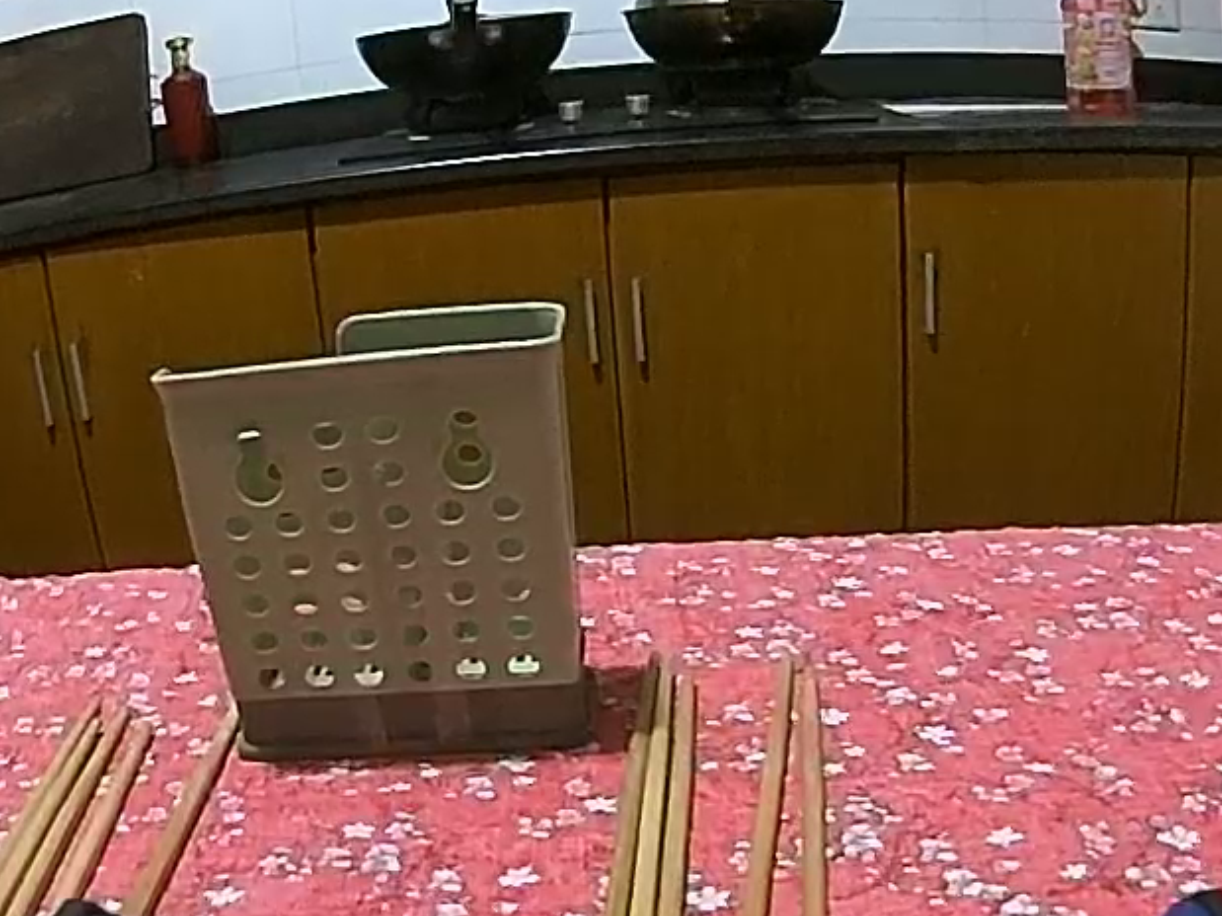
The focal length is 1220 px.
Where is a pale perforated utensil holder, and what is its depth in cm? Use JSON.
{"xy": [376, 504], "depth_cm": 38.5}
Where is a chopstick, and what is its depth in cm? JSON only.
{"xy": [770, 788], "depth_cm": 38.0}
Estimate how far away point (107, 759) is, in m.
0.42
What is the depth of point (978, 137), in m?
1.46
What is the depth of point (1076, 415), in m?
1.61
